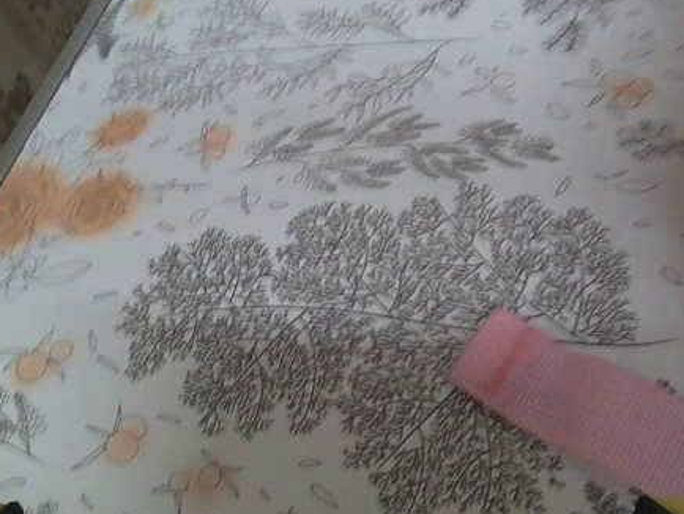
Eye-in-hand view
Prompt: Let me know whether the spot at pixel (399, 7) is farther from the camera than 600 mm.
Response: No.

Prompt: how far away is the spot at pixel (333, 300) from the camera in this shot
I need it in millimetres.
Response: About 189 mm.

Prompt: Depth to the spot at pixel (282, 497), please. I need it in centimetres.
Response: About 15.8 cm.

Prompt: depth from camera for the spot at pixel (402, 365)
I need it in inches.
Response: About 6.8 in.

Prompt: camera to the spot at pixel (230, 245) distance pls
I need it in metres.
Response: About 0.209 m.

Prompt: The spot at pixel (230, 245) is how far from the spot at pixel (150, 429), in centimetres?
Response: About 6.7 cm.

